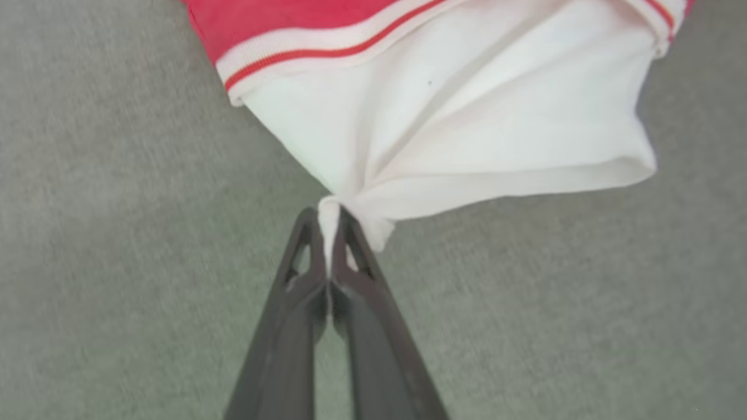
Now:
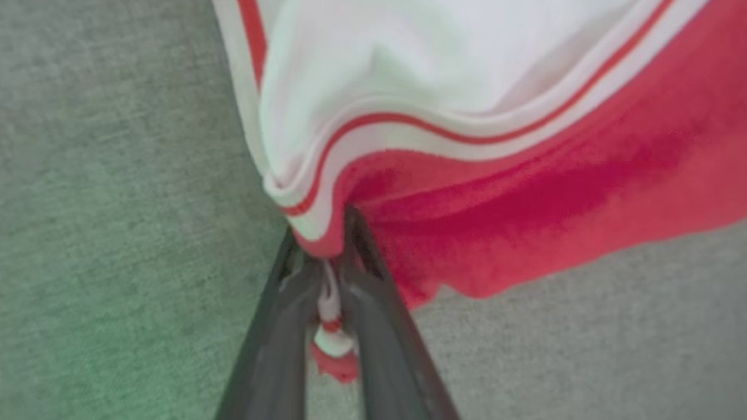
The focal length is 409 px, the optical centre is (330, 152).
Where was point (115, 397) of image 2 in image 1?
out of view
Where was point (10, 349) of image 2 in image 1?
out of view
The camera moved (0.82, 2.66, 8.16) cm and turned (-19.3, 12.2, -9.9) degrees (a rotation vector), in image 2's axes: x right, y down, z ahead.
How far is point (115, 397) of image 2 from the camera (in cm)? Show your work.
In image 1: out of view, so can't triangulate
Depth by eye ≈ 9.1 cm
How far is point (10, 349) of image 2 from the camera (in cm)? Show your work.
In image 1: out of view, so can't triangulate
Depth by eye ≈ 8.5 cm
